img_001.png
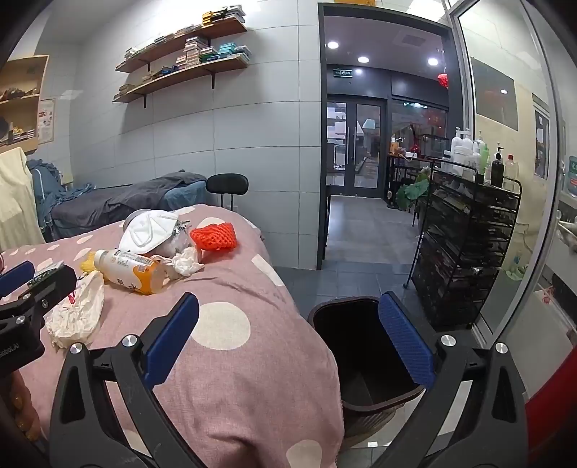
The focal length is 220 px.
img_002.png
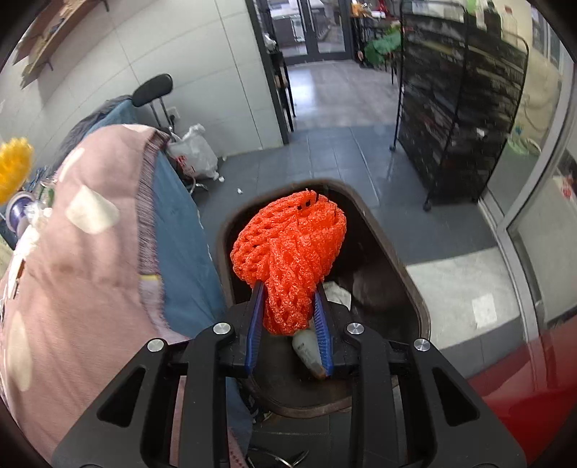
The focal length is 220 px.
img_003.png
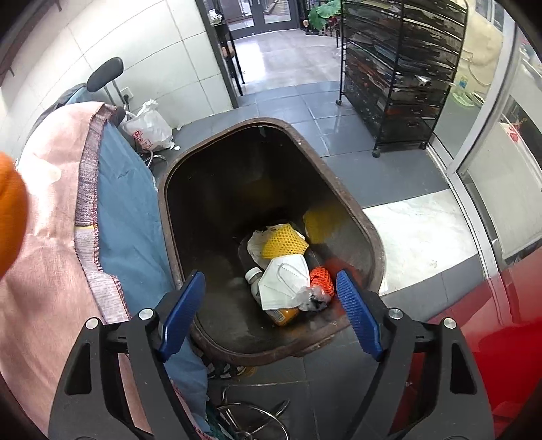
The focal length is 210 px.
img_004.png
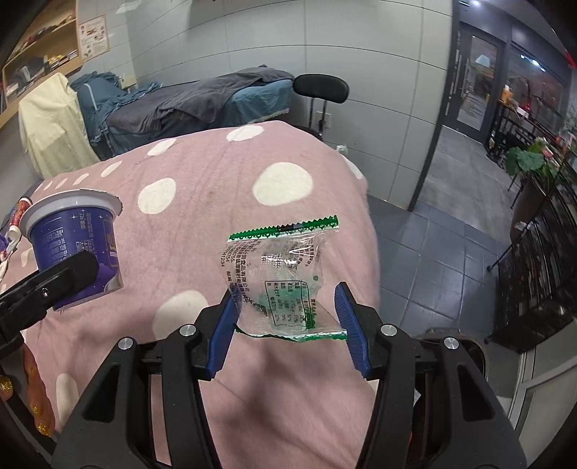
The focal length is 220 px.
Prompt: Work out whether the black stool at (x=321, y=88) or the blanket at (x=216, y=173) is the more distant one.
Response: the black stool

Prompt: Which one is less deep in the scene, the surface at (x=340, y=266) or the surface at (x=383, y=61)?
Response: the surface at (x=340, y=266)

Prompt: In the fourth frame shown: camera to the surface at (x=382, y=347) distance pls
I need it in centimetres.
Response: 7 cm

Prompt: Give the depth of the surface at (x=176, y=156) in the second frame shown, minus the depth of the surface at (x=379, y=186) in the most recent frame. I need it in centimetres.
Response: -17 cm

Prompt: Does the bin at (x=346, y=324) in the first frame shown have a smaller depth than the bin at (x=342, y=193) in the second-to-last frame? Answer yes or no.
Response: no

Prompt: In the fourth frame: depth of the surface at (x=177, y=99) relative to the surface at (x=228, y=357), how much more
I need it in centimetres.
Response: 57 cm

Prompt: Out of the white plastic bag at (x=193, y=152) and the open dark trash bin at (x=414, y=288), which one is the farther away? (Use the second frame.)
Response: the white plastic bag

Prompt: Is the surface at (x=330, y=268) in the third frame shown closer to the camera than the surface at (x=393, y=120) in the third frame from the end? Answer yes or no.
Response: yes

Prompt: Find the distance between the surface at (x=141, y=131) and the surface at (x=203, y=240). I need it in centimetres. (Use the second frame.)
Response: 29 cm

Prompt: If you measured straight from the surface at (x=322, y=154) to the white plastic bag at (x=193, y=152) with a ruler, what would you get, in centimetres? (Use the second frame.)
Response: 74 cm

